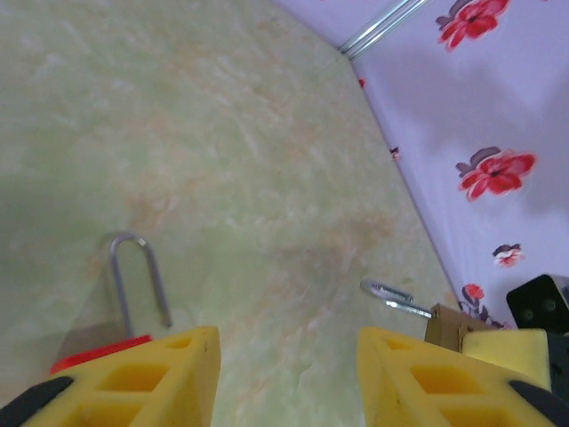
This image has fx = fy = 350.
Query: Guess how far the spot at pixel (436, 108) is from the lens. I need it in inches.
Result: 25.6 in, roughly.
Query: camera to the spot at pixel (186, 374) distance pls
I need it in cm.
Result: Roughly 6.7 cm from the viewpoint.
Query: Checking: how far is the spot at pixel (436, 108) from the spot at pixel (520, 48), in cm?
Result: Close to 15.2 cm.
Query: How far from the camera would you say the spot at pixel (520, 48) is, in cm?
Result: It's about 57.0 cm away.
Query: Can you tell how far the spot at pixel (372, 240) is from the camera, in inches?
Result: About 17.4 in from the camera.
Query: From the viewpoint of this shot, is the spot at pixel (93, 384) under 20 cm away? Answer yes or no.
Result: yes
